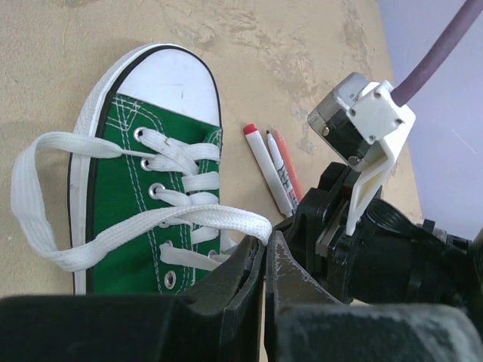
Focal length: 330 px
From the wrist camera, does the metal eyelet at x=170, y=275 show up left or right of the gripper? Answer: For alignment with the metal eyelet at x=170, y=275, the direction of travel is left.
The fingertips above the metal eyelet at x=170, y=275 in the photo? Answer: Yes.
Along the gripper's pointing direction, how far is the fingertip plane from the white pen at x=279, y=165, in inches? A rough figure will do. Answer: The fingertips would draw even with the white pen at x=279, y=165 after a forward move of 6 in.
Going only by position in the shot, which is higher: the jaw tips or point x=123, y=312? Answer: The jaw tips are higher in the shot.
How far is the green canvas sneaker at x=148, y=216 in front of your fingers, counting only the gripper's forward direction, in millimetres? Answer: Along the gripper's pointing direction, the green canvas sneaker at x=148, y=216 lies ahead of the fingertips by 7 mm.
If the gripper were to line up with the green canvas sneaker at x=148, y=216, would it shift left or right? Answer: With the gripper as reference, the green canvas sneaker at x=148, y=216 sits to the left.
